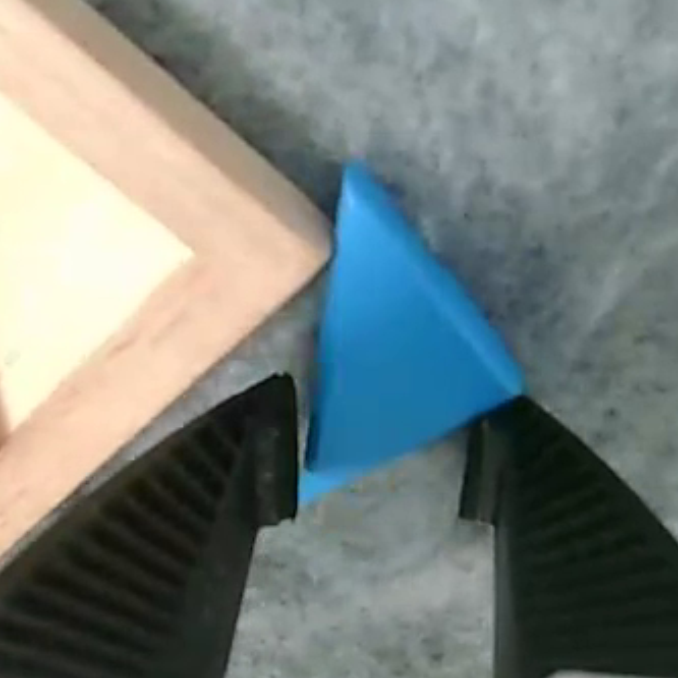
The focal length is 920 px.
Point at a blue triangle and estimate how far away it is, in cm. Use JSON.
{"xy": [416, 361], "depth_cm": 10.9}
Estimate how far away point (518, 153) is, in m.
0.104
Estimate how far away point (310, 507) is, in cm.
13.2
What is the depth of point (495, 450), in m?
0.111
